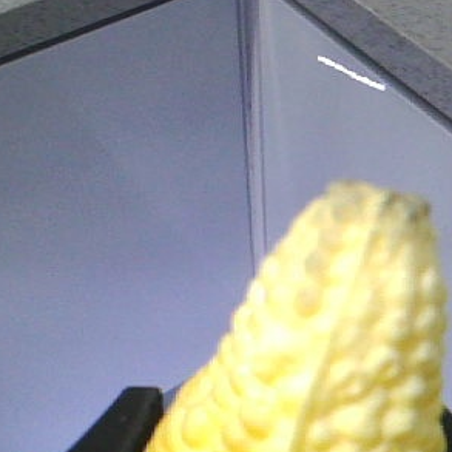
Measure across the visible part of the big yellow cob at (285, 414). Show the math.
Physical span ≈ 3.3 cm
Opposite edges: (167, 414), (440, 414)
Span in the image = 440 − 167 = 273 px
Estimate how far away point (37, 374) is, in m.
0.940
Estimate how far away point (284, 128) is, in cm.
86.2
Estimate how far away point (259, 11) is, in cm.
77.0
